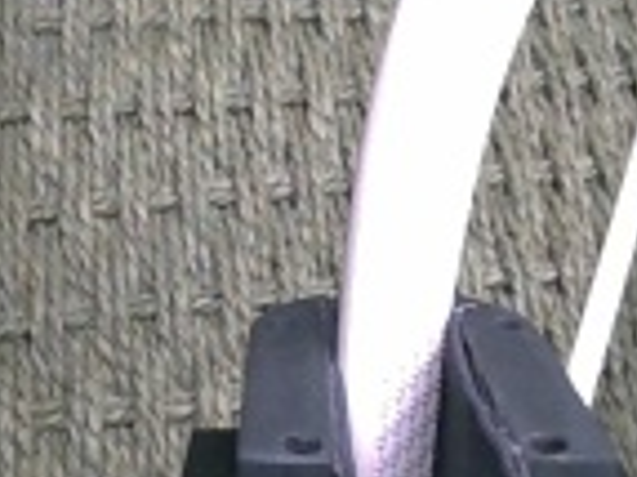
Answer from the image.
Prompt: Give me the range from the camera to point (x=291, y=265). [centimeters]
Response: 21.0 centimeters

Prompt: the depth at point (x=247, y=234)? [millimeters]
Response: 212 millimeters

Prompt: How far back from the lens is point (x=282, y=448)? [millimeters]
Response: 78 millimeters

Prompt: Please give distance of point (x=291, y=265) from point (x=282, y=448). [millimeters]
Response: 133 millimeters

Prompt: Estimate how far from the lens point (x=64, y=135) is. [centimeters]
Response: 22.0 centimeters

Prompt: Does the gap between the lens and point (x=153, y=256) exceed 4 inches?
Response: Yes

